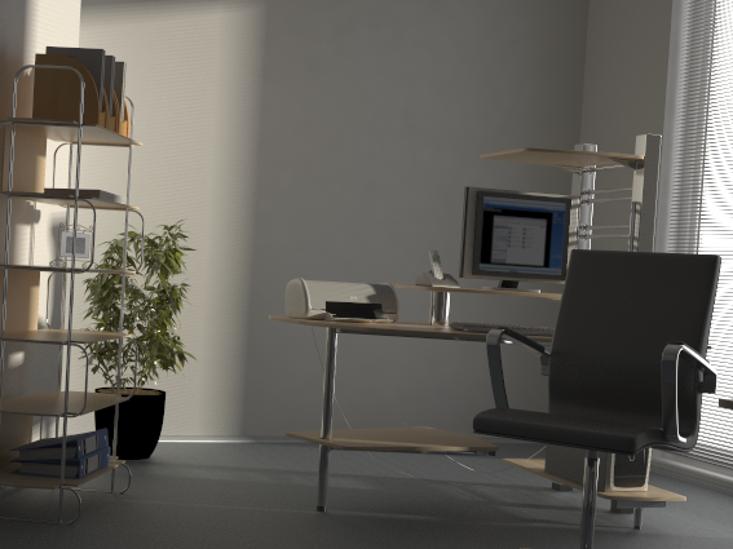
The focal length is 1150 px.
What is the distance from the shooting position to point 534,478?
5454 millimetres

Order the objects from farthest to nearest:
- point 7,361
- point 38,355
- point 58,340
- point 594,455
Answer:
point 38,355, point 7,361, point 58,340, point 594,455

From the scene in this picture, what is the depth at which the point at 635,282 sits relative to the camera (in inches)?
143

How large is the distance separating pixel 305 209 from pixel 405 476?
1623mm

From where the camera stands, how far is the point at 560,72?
672cm

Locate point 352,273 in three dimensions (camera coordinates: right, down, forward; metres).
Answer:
(-0.08, -0.01, 6.26)

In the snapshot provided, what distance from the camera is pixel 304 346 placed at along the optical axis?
617 centimetres

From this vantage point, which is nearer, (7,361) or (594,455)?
(594,455)

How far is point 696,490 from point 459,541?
73.5 inches

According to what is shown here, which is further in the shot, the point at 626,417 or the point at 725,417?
the point at 725,417

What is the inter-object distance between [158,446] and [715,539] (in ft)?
8.99

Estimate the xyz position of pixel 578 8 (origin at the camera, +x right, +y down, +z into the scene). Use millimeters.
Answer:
(1230, -1544, 6752)

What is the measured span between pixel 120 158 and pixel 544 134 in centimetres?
245

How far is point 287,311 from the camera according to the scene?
4.58 m

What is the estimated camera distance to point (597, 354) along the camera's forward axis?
361 centimetres

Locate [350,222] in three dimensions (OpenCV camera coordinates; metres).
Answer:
(-0.09, -0.28, 6.25)

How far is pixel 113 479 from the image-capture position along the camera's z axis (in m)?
4.47

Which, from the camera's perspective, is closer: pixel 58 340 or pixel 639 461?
pixel 58 340

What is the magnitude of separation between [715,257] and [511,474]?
226 centimetres

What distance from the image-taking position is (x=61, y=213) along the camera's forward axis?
15.8 feet

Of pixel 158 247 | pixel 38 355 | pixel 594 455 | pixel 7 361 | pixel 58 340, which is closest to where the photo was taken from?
pixel 594 455

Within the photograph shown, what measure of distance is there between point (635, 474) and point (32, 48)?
2848 millimetres

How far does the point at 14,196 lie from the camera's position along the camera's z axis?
3.93 m
